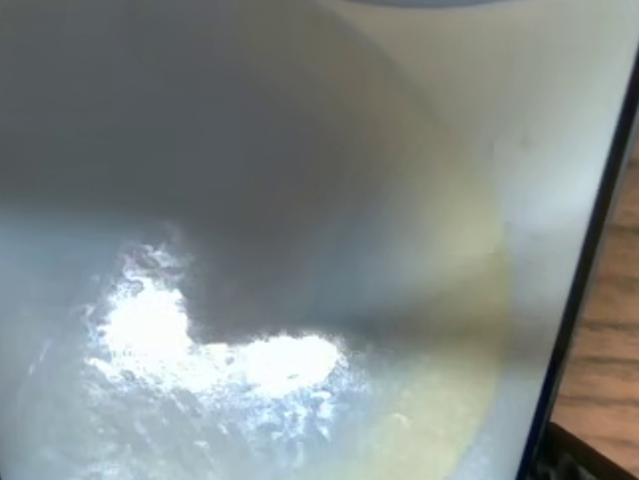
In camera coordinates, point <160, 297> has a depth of 72 mm.
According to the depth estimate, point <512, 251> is 74 mm from the camera.
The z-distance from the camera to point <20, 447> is 80 mm.
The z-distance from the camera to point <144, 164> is 65 mm.
